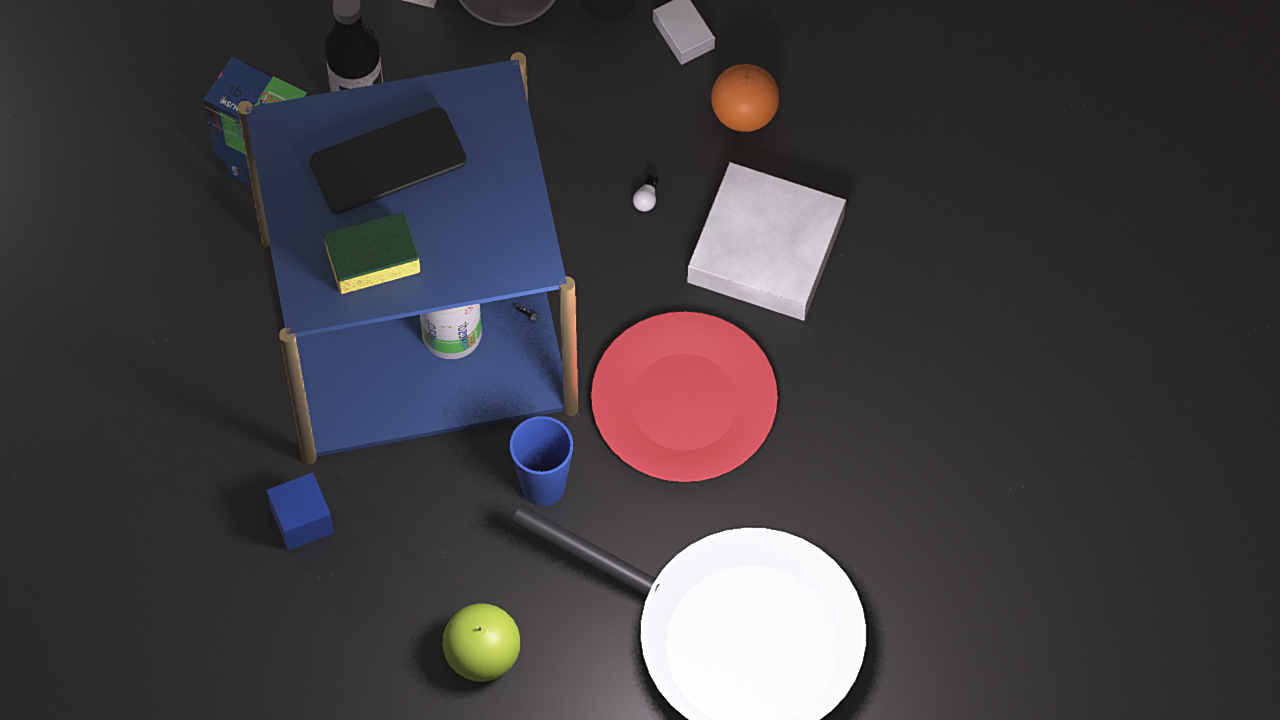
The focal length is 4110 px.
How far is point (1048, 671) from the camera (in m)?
4.412
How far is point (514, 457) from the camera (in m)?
4.390
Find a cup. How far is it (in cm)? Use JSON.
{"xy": [542, 458], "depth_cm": 448.7}
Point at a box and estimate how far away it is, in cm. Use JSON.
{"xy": [766, 241], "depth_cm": 457.7}
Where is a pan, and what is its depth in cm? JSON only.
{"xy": [739, 622], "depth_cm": 443.0}
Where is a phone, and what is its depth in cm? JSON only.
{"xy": [387, 160], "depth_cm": 429.3}
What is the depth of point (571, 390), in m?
4.471
